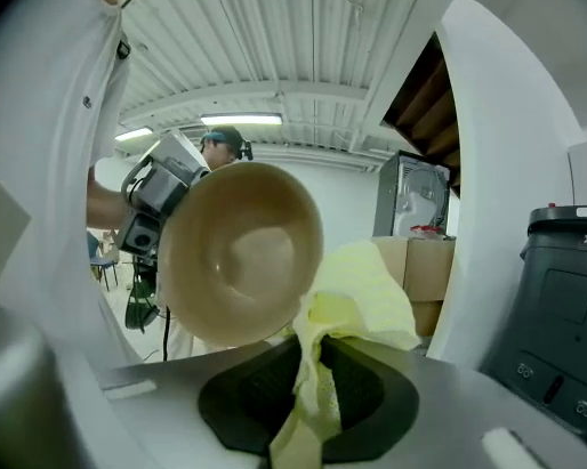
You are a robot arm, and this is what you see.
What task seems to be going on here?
Wiping a bowl with a cloth

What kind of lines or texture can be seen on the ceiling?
The ceiling has parallel ridges running along it, like corrugated panels.

How far back from the lens is the bowl seen at (240, 253)?
12.5cm

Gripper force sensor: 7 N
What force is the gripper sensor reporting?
The gripper force sensor is reporting 7 N.

How far away from the viewer does the cloth seen at (339, 302) sit?
9.3cm

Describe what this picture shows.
A gripper holds a yellow cloth near a beige bowl, while a person in a cap stands behind it holding a device in a white room.

